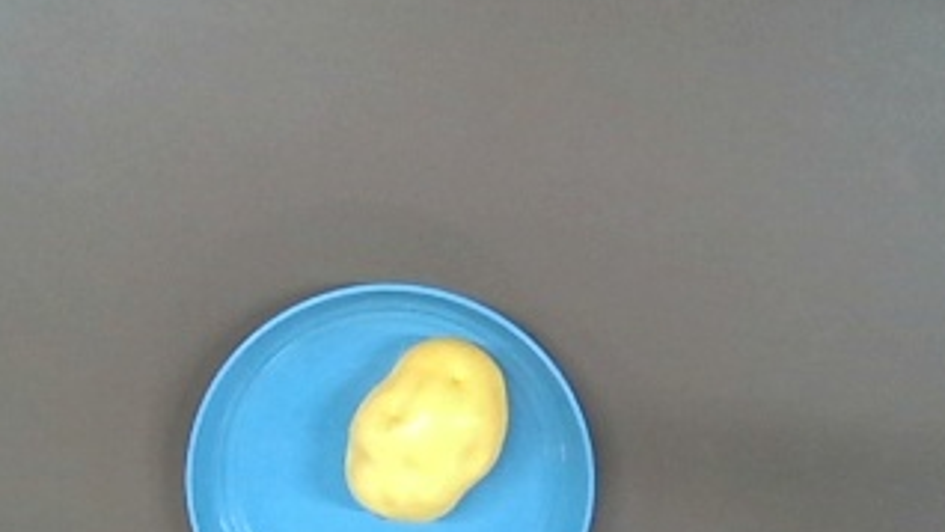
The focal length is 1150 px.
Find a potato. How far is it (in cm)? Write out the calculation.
Position in the image: (429, 423)
Opposite edges: (365, 508), (492, 359)
Apparent span = √((492 − 365)² + (508 − 359)²) = 196 px
Actual span ≈ 9.2 cm
Depth = focal length × actual span / apparent span = 1150 × 9.2 / 196 = 54.0 cm
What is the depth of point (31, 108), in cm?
55.7
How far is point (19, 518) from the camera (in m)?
0.59
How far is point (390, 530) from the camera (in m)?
0.58
